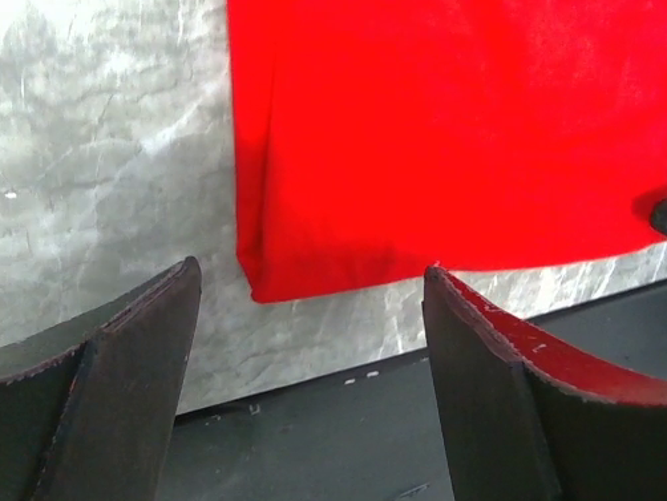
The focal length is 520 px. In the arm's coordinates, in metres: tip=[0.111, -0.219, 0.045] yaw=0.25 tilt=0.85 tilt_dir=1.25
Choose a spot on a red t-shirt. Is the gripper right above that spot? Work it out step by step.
Red t-shirt: pixel (460, 65)
Going straight down, the gripper lands at: (270, 254)
Error right in the image ≈ 0.075 m
Error up in the image ≈ 0.063 m
Image right, in the arm's axes = (cos(yaw), sin(yaw)) = (cos(0.25), sin(0.25)) = (0.969, 0.247)
Image up, in the arm's axes = (-sin(yaw), cos(yaw)) = (-0.247, 0.969)
Move = error right * image right + error up * image up = 0.075 * (0.969, 0.247) + 0.063 * (-0.247, 0.969) = (0.057, 0.080) m
Goal = tip + move = (0.111, -0.219) + (0.057, 0.080) = (0.168, -0.139) m
Distance to move = sqrt(0.057^2 + 0.080^2) = 0.098 m
Lined up (within 0.02 m)? 0.098 >= 0.02, so no
